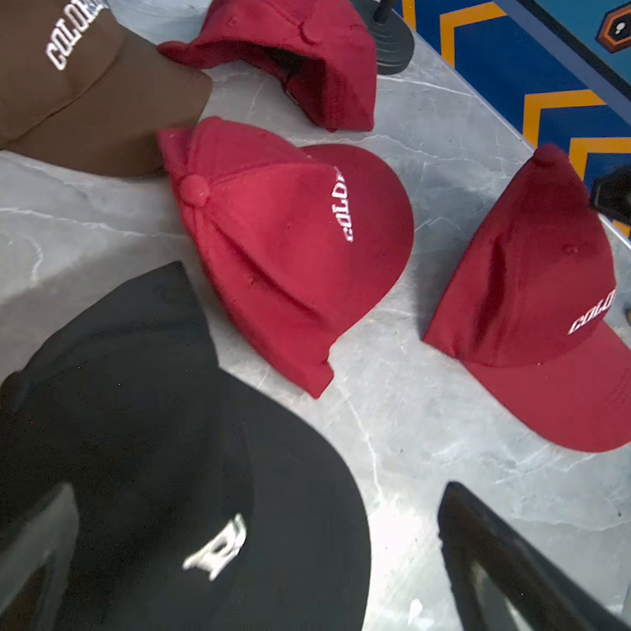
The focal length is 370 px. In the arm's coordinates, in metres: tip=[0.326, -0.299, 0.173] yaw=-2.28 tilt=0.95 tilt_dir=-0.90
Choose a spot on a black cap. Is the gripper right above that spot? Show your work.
Black cap: pixel (223, 535)
Going straight down, the gripper lands at: (215, 497)
Error right in the image ≈ 0.006 m
Error up in the image ≈ -0.015 m
Image right, in the arm's axes = (cos(yaw), sin(yaw)) = (cos(-2.28), sin(-2.28)) = (-0.651, -0.759)
Image up, in the arm's axes = (-sin(yaw), cos(yaw)) = (0.759, -0.651)
Move = error right * image right + error up * image up = 0.006 * (-0.651, -0.759) + (-0.015) * (0.759, -0.651) = (-0.015, 0.005) m
Target = tip + move = (0.326, -0.299) + (-0.015, 0.005) = (0.311, -0.294) m
Length of the move = sqrt((-0.015)^2 + 0.005^2) = 0.016 m
Lined up (within 0.02 m)? 0.016 < 0.02, so yes
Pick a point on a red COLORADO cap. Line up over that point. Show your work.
Red COLORADO cap: pixel (518, 322)
Going straight down, the gripper lands at: (215, 497)
Error right in the image ≈ 0.231 m
Error up in the image ≈ 0.110 m
Image right, in the arm's axes = (cos(yaw), sin(yaw)) = (cos(-2.28), sin(-2.28)) = (-0.651, -0.759)
Image up, in the arm's axes = (-sin(yaw), cos(yaw)) = (0.759, -0.651)
Move = error right * image right + error up * image up = 0.231 * (-0.651, -0.759) + 0.110 * (0.759, -0.651) = (-0.067, -0.247) m
Target = tip + move = (0.326, -0.299) + (-0.067, -0.247) = (0.259, -0.546) m
Length of the move = sqrt((-0.067)^2 + (-0.247)^2) = 0.256 m
Lined up to begin with (within 0.02 m)? 0.256 >= 0.02, so no
